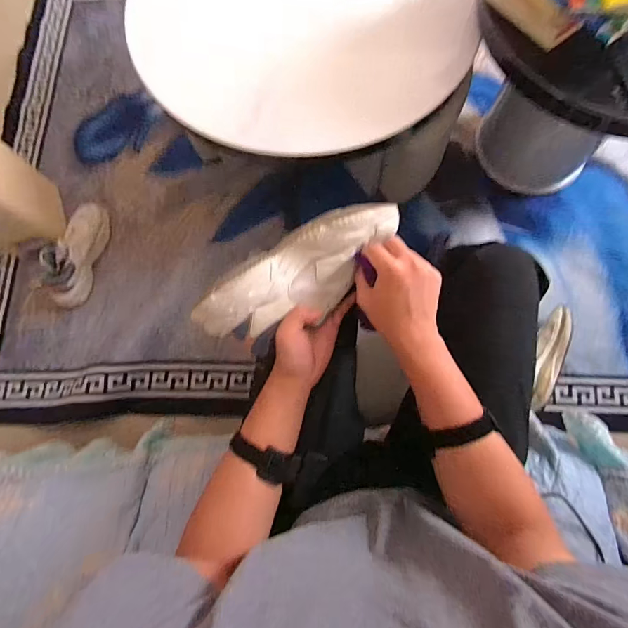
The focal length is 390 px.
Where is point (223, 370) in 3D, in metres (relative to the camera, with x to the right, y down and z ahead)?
(-0.242, 0.150, 1.091)

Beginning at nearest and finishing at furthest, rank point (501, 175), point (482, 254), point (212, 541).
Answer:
point (212, 541) < point (482, 254) < point (501, 175)

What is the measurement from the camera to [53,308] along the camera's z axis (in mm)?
1146

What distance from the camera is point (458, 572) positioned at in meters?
0.34

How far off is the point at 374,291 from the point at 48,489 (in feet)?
1.93

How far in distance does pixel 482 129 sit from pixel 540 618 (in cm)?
119.2

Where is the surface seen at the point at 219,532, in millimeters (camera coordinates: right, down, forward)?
(-103, 239, 454)

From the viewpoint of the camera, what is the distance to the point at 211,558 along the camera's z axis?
0.45 m

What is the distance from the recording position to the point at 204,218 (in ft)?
3.95

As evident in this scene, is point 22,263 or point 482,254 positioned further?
point 22,263

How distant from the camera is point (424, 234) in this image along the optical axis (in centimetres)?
111.5

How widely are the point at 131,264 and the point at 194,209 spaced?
9.61 inches

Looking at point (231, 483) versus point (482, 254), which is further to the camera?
point (482, 254)

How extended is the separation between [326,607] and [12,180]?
120.4 centimetres

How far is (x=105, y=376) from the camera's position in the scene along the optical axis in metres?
1.05

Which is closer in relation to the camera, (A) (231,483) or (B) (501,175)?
(A) (231,483)

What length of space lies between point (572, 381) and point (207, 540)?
995 millimetres

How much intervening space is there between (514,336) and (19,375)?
4.053 ft

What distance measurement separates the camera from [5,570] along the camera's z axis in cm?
58.6

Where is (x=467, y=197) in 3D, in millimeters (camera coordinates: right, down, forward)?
(471, -360, 1166)

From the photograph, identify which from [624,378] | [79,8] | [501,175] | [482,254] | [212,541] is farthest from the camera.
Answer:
[79,8]

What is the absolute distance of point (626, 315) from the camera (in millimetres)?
1044

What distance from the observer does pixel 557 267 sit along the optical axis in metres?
1.09
